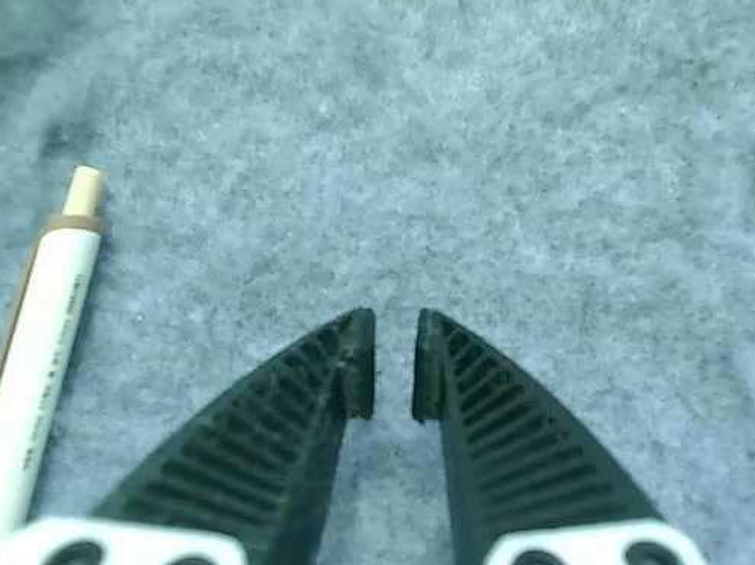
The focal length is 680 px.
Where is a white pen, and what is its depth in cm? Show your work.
Position in the image: (35, 349)
Opposite edges: (1, 360), (62, 376)
Apparent span = sqrt((62 - 1)**2 + (376 - 360)**2) = 63 px
Actual span ~ 1.2 cm
Depth = focal length * actual span / apparent span = 680 * 1.2 / 63 = 13.0 cm
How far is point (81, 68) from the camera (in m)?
0.16
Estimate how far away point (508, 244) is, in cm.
14.5
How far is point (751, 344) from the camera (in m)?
0.14
